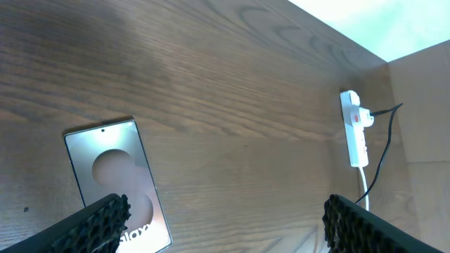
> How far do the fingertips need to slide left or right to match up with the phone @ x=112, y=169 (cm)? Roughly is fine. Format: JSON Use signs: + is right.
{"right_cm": -13}
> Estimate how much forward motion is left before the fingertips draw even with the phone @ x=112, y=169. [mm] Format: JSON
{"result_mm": 140}
